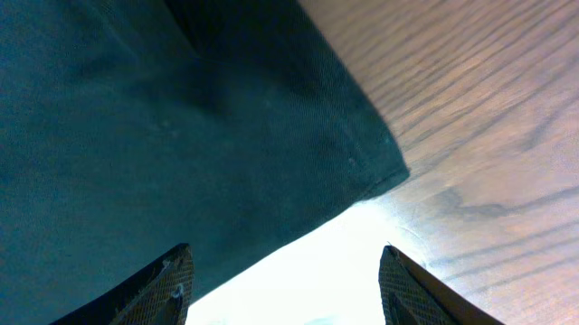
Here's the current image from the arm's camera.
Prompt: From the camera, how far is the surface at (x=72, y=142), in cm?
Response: Somewhere near 14.5 centimeters.

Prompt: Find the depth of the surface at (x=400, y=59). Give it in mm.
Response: 141 millimeters.

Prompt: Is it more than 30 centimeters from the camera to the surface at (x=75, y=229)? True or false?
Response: False

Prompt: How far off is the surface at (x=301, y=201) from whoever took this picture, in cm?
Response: About 16.2 centimeters from the camera.

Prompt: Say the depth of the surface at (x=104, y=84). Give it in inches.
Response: About 5.4 inches.

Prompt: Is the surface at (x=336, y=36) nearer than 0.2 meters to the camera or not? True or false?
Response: True

